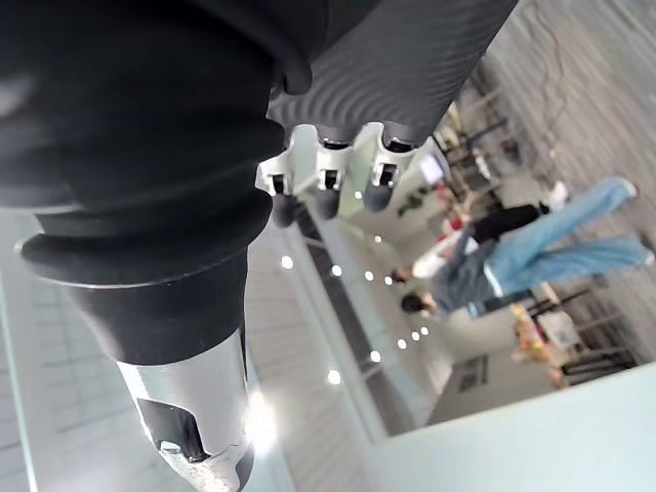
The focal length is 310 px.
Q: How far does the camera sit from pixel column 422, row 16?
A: 6.2 centimetres.
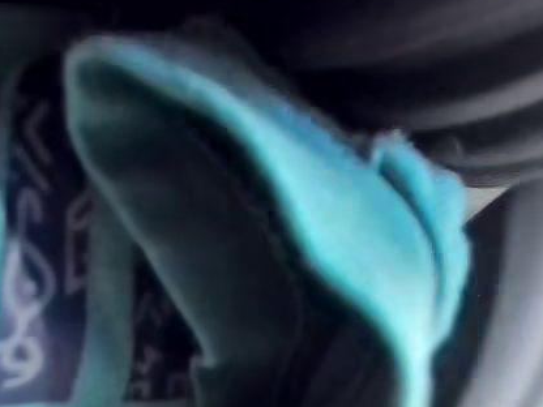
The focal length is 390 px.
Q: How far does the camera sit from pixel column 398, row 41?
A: 5.6 centimetres.
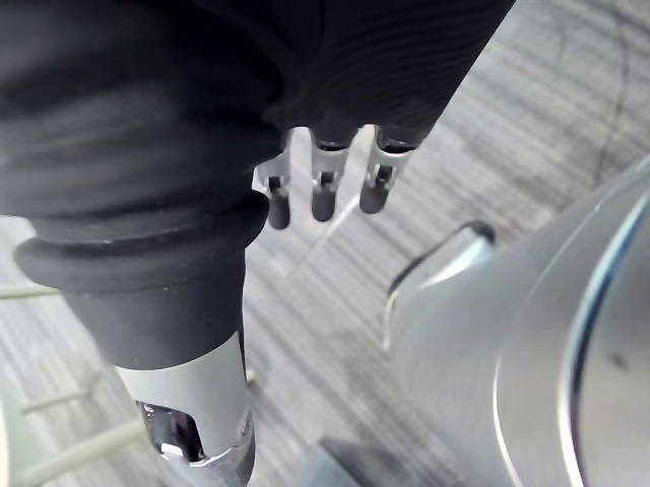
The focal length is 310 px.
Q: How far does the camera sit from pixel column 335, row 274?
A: 60.2 centimetres.
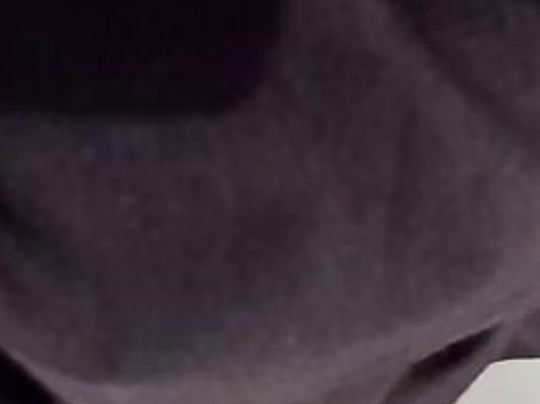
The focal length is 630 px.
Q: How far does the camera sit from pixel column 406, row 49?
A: 5.9 centimetres.
